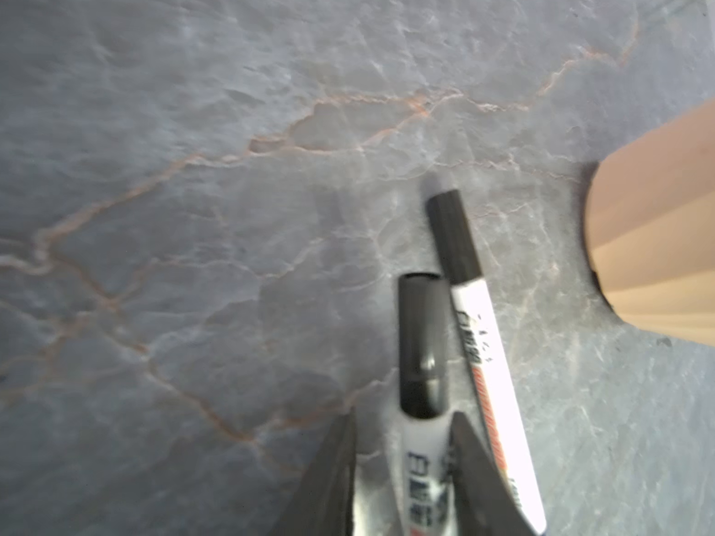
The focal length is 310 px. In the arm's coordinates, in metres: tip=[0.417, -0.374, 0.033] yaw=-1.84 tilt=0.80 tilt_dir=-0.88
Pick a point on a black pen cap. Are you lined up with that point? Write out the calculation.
Black pen cap: pixel (448, 222)
Spot straight below the gripper: (392, 436)
Error right in the image ≈ 0.026 m
Error up in the image ≈ 0.066 m
Image right, in the arm's axes = (cos(yaw), sin(yaw)) = (cos(-1.84), sin(-1.84)) = (-0.266, -0.964)
Image up, in the arm's axes = (-sin(yaw), cos(yaw)) = (0.964, -0.266)
Move = error right × image right + error up × image up = 0.026 × (-0.266, -0.964) + 0.066 × (0.964, -0.266) = (0.057, -0.043) m
New position = tip + move = (0.417, -0.374) + (0.057, -0.043) = (0.474, -0.417) m
Distance to move = √(0.057² + (-0.043)²) = 0.071 m
Lined up (within 0.02 m)? 0.071 ≥ 0.02, so no
